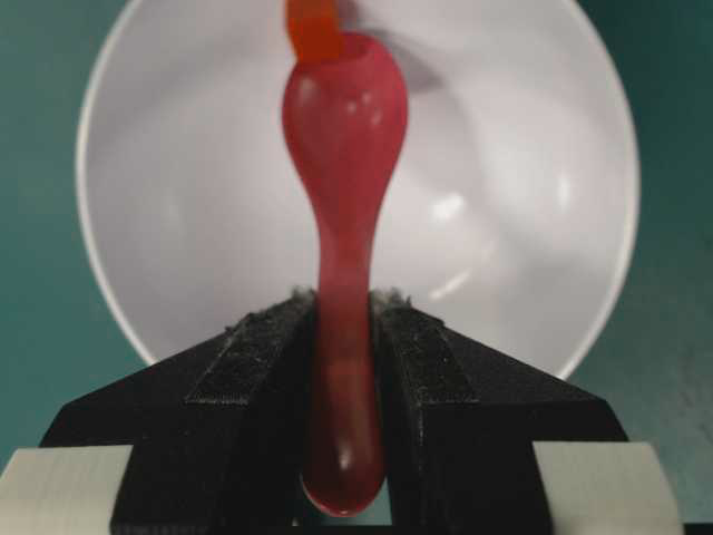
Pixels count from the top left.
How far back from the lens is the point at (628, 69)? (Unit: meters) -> The camera is 0.240 m from the point at (628, 69).
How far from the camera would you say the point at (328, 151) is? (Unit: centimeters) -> About 17.2 cm.
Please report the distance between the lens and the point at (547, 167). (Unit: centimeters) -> 21.6 cm.
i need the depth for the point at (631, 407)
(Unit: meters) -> 0.259 m, roughly.
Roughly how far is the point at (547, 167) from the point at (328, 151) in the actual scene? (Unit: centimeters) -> That's roughly 7.8 cm.
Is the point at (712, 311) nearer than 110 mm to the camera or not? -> No
